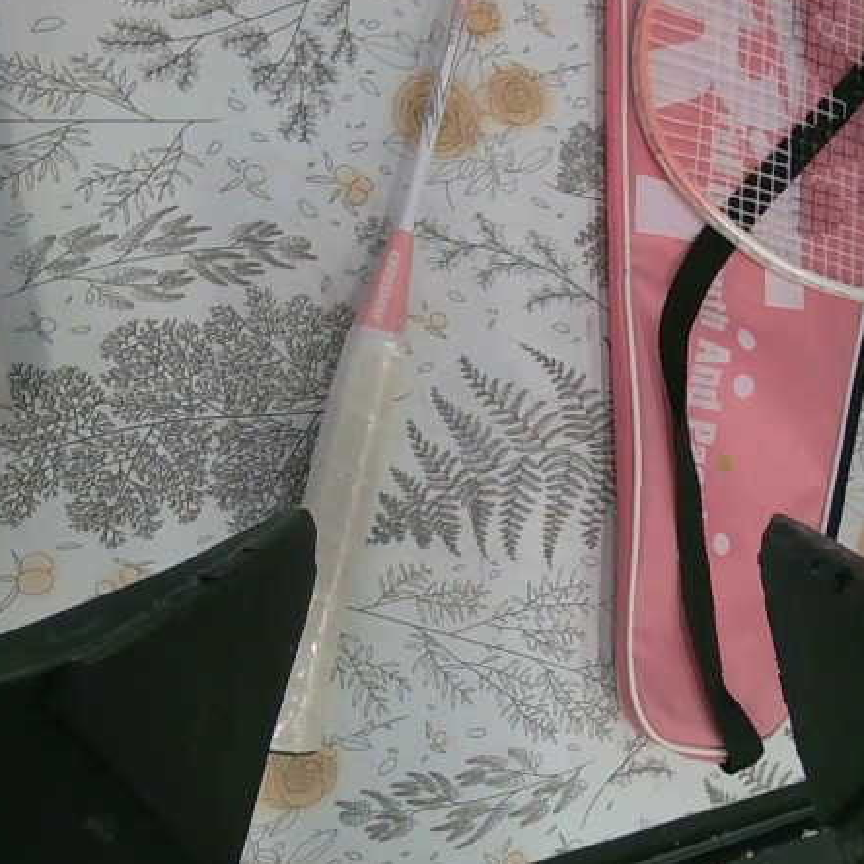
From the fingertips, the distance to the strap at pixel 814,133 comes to 13 inches.
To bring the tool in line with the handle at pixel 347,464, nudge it left.
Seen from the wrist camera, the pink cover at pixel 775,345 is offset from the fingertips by 5 inches to the right.
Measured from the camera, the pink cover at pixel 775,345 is 15 inches away.
